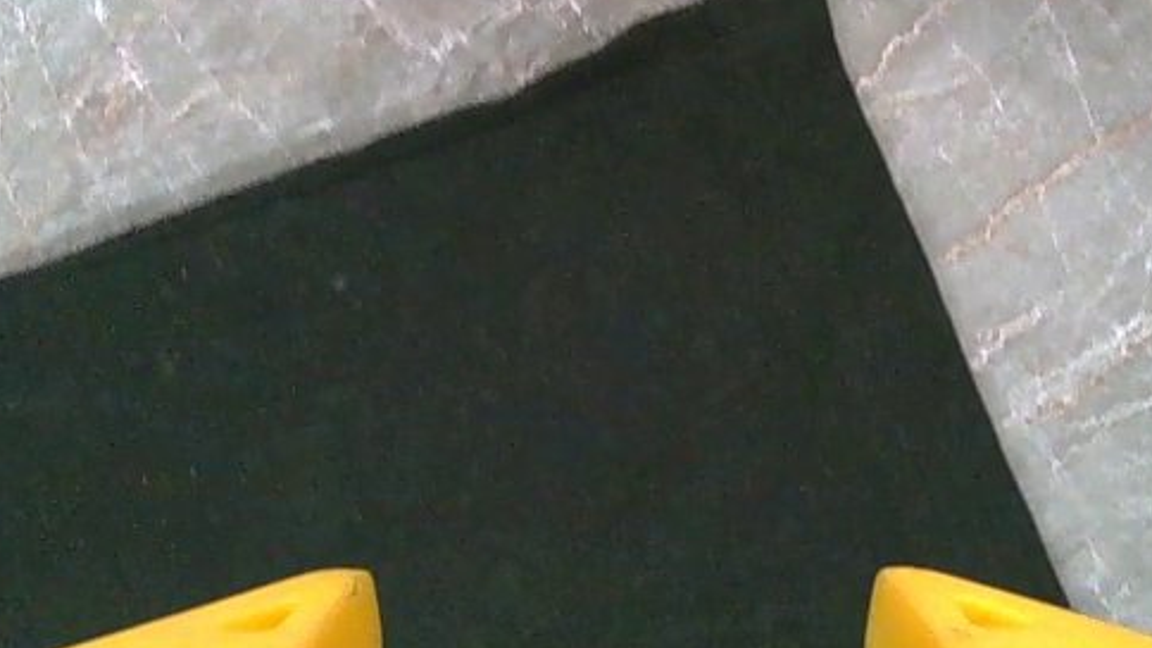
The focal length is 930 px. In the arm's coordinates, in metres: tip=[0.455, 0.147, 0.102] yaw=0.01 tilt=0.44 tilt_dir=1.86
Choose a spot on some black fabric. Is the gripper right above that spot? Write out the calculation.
Black fabric: at (591, 360)
Going straight down, the gripper lands at: (676, 439)
Error right in the picture ≈ -0.016 m
Error up in the picture ≈ 0.015 m
Picture right, in the arm's axes = (cos(yaw), sin(yaw)) = (cos(0.01), sin(0.01)) = (1.000, 0.010)
Picture up, in the arm's axes = (-sin(yaw), cos(yaw)) = (-0.010, 1.000)
Move = error right * picture right + error up * picture up = -0.016 * (1.000, 0.010) + 0.015 * (-0.010, 1.000) = (-0.016, 0.015) m
New position = tip + move = (0.455, 0.147) + (-0.016, 0.015) = (0.439, 0.162) m
Length of the move = sqrt((-0.016)^2 + 0.015^2) = 0.022 m
Lined up (within 0.02 m)? 0.022 >= 0.02, so no
